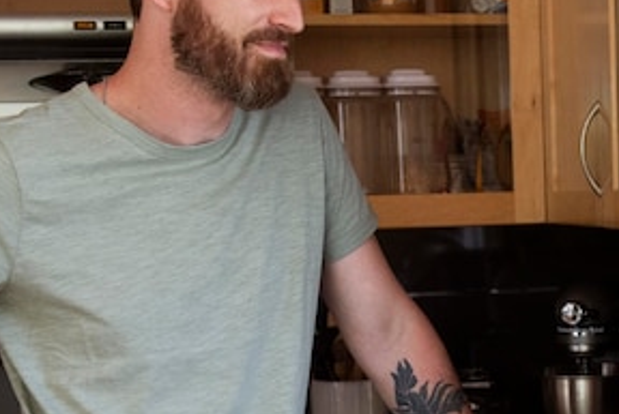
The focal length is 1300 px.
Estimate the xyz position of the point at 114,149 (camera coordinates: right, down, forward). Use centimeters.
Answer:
(-23, -7, 153)

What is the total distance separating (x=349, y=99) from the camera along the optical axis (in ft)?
7.71

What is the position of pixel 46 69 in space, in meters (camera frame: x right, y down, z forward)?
(-0.48, -0.25, 2.41)

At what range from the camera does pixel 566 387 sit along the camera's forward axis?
211cm

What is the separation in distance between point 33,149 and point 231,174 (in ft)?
0.78

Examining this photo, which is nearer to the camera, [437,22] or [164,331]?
[164,331]

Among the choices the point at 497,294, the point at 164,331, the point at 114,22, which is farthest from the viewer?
the point at 497,294

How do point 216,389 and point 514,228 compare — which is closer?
point 216,389

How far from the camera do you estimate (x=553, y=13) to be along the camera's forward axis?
87.7 inches

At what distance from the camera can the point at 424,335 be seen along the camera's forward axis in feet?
5.84

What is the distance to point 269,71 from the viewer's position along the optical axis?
1.53 meters

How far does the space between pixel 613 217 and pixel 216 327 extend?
2.32 ft

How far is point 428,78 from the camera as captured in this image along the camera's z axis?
2367 millimetres

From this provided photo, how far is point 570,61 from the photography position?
2126 mm

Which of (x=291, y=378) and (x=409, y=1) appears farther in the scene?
(x=409, y=1)

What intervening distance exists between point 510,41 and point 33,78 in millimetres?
875

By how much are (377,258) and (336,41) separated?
2.29 ft

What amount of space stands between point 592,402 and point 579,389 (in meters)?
0.04

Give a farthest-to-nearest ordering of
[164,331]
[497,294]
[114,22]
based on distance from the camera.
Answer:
1. [497,294]
2. [114,22]
3. [164,331]

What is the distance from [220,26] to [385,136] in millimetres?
854

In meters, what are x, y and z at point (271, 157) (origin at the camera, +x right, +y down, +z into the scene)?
(-0.05, -0.06, 1.64)

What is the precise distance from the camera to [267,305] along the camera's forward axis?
5.15ft

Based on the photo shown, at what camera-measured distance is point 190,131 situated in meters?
1.59
